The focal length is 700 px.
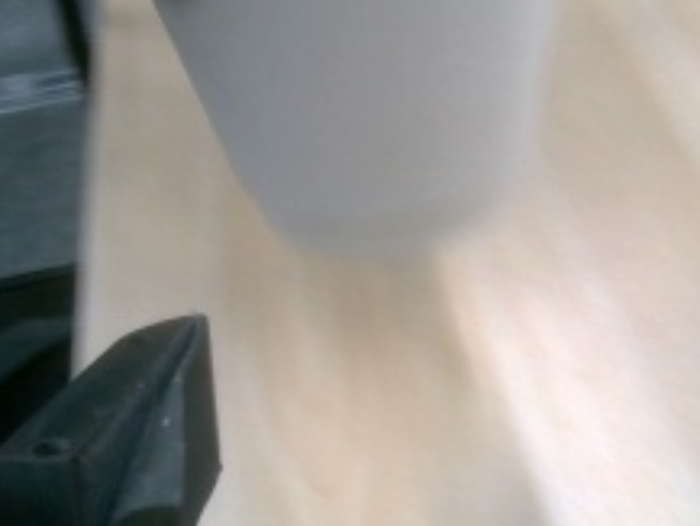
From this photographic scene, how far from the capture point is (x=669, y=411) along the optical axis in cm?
16.3

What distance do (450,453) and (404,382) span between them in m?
0.022

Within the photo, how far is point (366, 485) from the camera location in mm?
162

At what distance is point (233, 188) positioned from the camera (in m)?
0.224

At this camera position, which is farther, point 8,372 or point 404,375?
point 8,372

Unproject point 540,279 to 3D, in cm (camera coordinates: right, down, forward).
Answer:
(5.3, 0.5, 19.1)

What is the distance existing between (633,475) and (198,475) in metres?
0.109

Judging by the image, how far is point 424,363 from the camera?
0.590ft

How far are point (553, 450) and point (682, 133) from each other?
0.117 m

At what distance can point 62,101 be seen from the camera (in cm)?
116.9

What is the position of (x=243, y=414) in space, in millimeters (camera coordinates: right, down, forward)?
(-26, 38, 177)

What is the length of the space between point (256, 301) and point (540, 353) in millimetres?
79

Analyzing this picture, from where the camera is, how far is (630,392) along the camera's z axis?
16.7cm

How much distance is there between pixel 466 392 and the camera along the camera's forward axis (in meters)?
0.173

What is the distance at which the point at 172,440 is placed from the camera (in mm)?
83

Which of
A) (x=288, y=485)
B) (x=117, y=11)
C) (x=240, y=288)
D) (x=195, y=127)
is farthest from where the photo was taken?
(x=117, y=11)

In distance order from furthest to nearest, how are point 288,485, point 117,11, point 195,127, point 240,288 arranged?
point 117,11 → point 195,127 → point 240,288 → point 288,485

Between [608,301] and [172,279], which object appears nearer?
[608,301]

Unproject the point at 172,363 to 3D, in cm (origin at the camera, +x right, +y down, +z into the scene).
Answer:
(-2.1, 1.2, 8.7)

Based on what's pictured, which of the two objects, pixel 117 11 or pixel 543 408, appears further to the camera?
pixel 117 11

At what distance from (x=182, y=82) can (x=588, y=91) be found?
0.141m

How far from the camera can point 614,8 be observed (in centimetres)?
25.7

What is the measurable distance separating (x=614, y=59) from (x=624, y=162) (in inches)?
1.94
